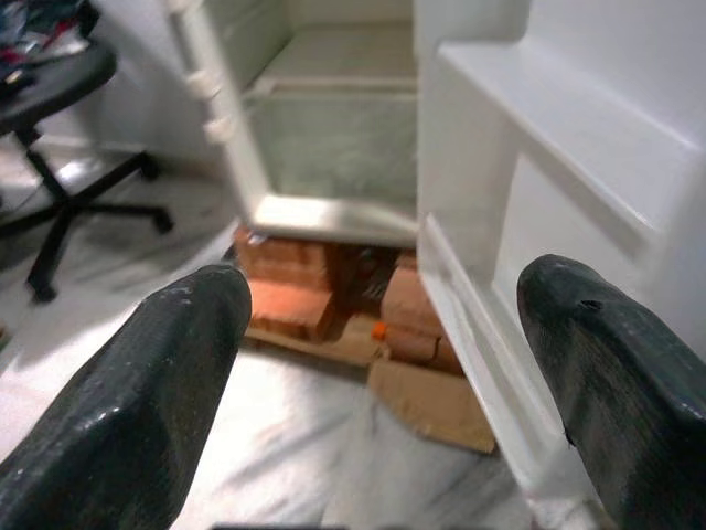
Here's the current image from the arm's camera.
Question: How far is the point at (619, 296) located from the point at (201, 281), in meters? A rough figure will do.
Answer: 0.07 meters

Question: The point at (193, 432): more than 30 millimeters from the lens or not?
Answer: Yes

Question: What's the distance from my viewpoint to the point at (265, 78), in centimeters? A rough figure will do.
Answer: 72 centimeters

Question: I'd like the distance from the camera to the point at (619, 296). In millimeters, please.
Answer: 74 millimeters

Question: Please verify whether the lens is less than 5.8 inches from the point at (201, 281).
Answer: Yes

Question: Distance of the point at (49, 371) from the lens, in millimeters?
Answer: 929 millimeters

